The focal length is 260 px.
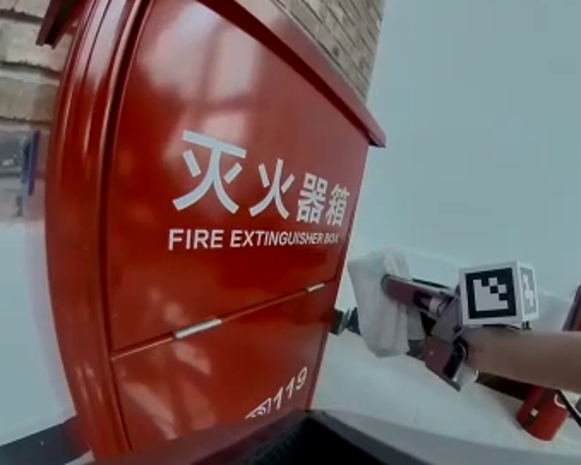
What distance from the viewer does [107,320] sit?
0.110 metres

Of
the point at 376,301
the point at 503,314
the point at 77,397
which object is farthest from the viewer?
the point at 376,301

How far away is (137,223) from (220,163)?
5.9 centimetres

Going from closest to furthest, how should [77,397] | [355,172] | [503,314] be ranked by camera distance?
[77,397] → [503,314] → [355,172]

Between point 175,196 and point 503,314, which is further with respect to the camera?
point 503,314

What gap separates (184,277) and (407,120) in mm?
919

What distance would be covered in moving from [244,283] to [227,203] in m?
0.065

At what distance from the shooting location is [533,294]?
0.727 feet

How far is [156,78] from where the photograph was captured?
112 millimetres

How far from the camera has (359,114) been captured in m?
0.267

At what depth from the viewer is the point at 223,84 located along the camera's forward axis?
143 mm

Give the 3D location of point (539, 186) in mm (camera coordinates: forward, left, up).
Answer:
(594, -731, 174)

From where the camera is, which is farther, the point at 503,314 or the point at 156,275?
the point at 503,314

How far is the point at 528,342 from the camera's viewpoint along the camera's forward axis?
0.638 ft

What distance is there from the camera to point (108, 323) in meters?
0.111

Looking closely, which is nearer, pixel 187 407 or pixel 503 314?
pixel 187 407

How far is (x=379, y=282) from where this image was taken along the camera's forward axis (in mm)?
371

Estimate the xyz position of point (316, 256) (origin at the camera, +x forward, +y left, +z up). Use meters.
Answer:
(0.281, -0.028, -0.026)

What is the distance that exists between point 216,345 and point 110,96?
0.167 meters

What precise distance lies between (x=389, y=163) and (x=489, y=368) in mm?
752

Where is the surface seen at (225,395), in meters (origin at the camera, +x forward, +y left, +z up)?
(0.193, 0.059, -0.140)

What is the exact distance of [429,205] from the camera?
0.779 meters

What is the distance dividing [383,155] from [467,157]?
276 millimetres
